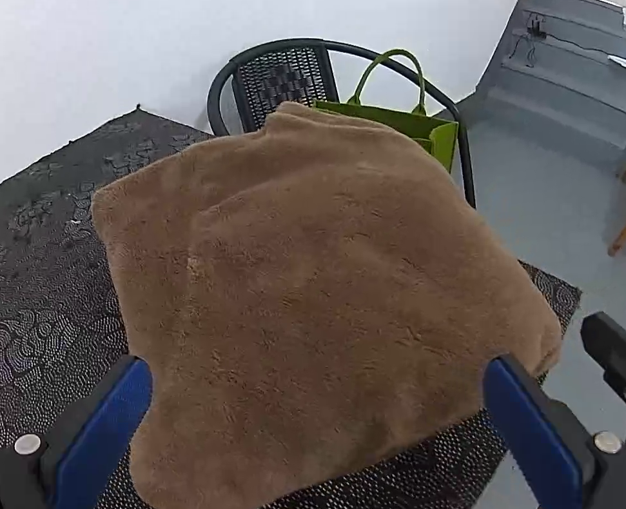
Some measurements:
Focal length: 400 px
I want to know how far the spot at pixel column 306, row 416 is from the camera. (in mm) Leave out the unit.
161
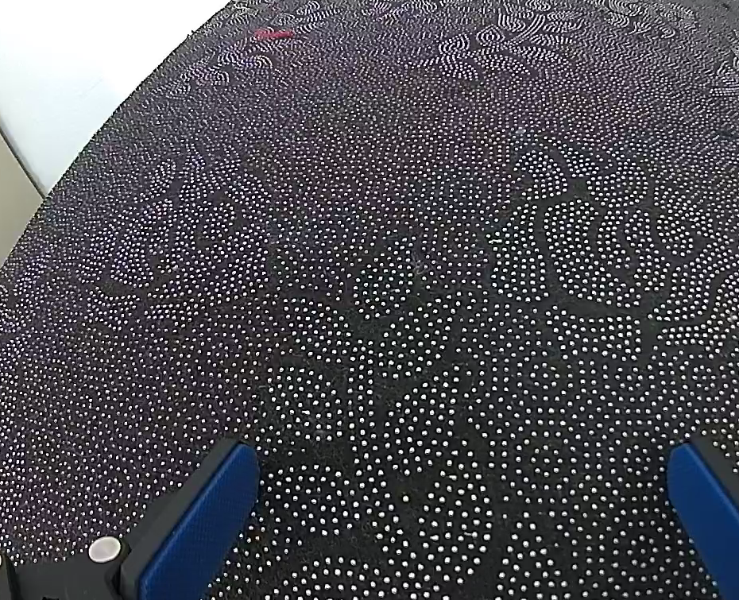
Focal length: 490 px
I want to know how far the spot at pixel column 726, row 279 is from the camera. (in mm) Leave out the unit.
127
